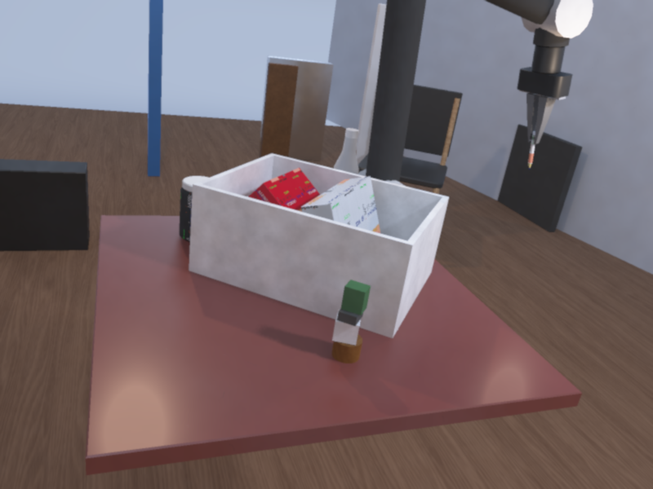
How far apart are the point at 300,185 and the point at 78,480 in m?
0.961

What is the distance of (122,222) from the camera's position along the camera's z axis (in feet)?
3.961

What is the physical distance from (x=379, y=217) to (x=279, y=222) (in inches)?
12.16

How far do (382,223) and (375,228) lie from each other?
50mm

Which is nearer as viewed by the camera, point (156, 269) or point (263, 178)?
point (156, 269)

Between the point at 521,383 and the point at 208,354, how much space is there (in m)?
0.477

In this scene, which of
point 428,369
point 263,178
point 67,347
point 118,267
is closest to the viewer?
point 428,369

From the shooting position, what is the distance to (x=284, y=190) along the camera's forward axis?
3.541 ft

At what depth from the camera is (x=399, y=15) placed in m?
1.090

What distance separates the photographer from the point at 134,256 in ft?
3.508

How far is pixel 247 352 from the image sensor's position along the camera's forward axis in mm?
836

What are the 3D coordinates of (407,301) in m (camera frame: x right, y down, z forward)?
(0.141, 0.099, 0.975)

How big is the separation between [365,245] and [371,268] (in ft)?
0.129

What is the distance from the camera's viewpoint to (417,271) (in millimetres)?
990

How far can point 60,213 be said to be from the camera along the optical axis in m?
2.461

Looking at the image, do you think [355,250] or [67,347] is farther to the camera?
[67,347]

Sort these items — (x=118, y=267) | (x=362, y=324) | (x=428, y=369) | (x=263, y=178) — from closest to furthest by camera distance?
1. (x=428, y=369)
2. (x=362, y=324)
3. (x=118, y=267)
4. (x=263, y=178)

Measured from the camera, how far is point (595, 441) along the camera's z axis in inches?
72.07

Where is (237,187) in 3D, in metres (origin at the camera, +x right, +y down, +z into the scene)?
(-0.177, -0.113, 1.111)

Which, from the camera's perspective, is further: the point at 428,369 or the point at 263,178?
the point at 263,178

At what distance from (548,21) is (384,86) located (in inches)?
15.80

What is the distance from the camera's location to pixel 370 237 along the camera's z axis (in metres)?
0.883

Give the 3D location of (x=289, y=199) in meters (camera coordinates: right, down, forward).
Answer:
(-0.071, -0.087, 1.074)
